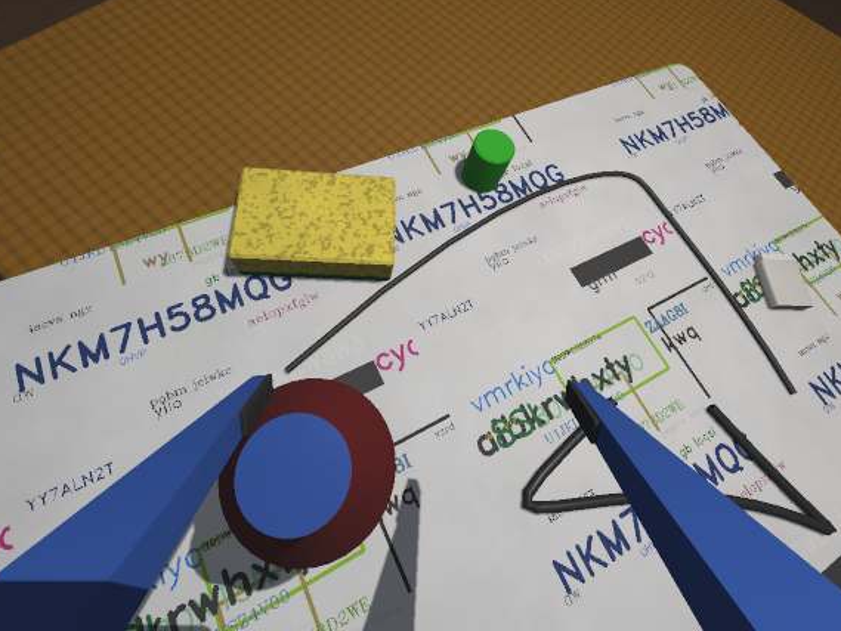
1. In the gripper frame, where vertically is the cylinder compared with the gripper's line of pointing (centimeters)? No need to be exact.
up: 7
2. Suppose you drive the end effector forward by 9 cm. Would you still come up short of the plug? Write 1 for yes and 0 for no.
1
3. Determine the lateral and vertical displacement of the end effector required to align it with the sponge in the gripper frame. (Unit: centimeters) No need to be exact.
left: 7 and up: 3
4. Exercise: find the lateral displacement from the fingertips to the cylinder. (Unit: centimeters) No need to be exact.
right: 5
